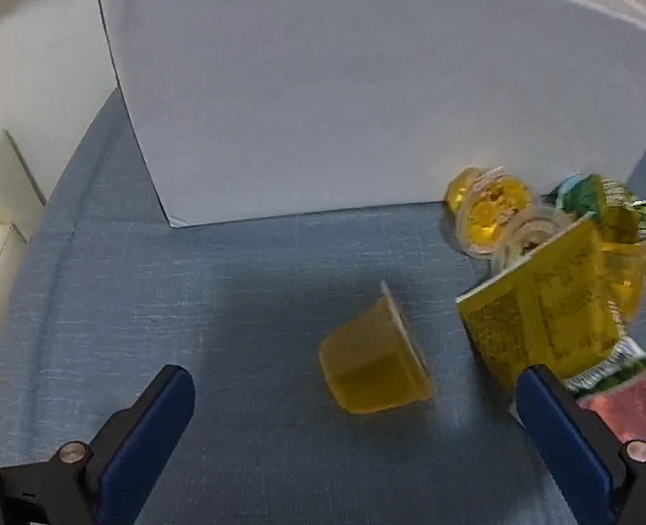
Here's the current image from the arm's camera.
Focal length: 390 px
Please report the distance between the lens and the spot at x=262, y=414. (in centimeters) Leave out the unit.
14

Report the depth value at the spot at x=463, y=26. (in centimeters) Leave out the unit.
12

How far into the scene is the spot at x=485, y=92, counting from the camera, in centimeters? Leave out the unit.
14

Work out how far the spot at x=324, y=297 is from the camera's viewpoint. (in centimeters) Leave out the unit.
17

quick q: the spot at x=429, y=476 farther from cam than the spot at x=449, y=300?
no

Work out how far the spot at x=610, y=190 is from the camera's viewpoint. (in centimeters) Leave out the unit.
16

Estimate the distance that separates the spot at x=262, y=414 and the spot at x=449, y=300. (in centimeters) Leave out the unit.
9

